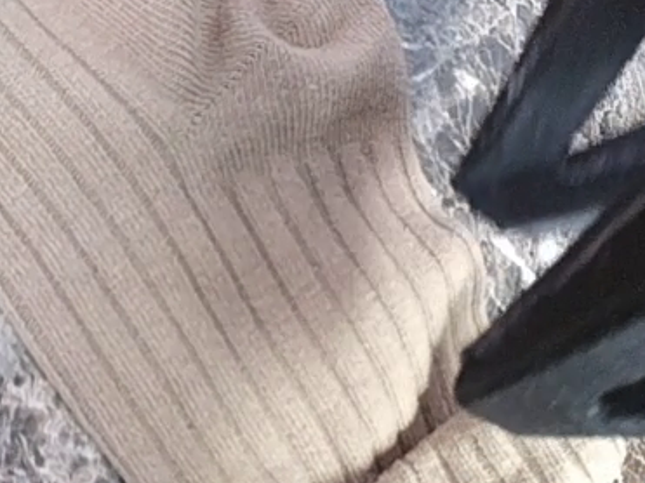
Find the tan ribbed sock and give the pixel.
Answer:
[200, 249]

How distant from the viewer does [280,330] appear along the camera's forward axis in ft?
0.31

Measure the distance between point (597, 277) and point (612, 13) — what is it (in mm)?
36

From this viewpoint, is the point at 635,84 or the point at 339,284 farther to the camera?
the point at 635,84

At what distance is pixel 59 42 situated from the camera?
0.272ft

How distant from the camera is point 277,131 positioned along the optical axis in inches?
3.80

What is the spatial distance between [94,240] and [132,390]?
0.02 meters

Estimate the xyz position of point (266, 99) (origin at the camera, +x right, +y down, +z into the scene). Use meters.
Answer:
(-0.009, -0.023, 0.095)

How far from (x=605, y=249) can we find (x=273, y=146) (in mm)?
62

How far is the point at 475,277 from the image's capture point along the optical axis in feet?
0.36

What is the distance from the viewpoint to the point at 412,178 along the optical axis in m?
0.11

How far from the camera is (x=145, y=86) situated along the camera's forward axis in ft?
0.29

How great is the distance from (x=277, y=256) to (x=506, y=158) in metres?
0.04

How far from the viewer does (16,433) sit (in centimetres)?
7.9

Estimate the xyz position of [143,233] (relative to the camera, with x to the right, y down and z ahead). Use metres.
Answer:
(-0.027, -0.001, 0.088)

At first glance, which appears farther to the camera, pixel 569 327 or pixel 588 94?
pixel 588 94

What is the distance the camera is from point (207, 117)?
0.302ft
